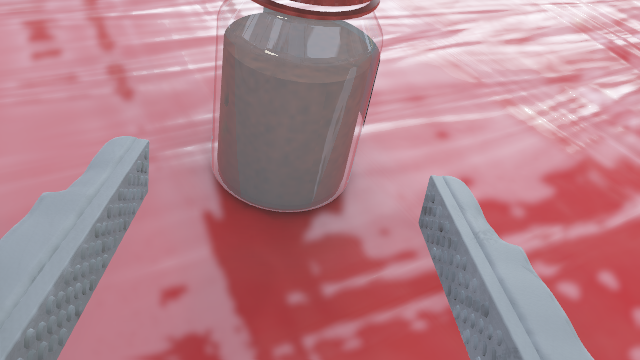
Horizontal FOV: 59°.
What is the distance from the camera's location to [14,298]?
92 millimetres

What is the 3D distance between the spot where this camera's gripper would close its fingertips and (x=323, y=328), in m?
0.070

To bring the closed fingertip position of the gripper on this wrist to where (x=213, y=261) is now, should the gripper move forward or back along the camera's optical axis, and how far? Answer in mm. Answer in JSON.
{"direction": "forward", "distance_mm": 59}

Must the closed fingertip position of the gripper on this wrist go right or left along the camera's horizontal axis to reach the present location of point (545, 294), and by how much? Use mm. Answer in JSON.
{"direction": "right", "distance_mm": 55}

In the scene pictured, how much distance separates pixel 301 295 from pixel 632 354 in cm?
13.2

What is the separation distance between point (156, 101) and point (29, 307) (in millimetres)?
227

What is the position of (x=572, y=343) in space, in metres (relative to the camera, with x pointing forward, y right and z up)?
(0.104, 0.046, -0.030)

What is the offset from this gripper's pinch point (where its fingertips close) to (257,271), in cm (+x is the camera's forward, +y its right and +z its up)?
(5.9, -1.6, -3.6)

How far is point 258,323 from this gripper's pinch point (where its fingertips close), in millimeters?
66

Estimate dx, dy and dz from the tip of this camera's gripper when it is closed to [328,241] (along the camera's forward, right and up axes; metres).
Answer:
(0.078, 0.013, -0.026)

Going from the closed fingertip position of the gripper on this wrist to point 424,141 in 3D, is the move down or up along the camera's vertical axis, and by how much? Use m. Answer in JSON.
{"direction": "up", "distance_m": 0.022}

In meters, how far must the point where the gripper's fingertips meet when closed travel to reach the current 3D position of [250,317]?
0.067

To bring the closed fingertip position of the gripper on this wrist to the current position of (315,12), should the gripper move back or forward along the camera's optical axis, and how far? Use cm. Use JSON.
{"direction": "forward", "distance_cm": 3.2}

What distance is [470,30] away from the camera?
449 millimetres

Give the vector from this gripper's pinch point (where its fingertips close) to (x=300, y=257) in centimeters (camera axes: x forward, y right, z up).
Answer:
(6.8, 0.1, -3.1)

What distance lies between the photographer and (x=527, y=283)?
0.119 m

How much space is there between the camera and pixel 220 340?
7.87 inches

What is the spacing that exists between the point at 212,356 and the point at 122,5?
28.0 cm

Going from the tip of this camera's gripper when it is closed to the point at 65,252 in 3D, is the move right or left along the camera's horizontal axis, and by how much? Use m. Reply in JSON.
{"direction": "left", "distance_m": 0.039}

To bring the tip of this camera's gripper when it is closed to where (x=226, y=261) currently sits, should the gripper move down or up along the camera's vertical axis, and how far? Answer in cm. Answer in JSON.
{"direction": "down", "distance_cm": 3.2}
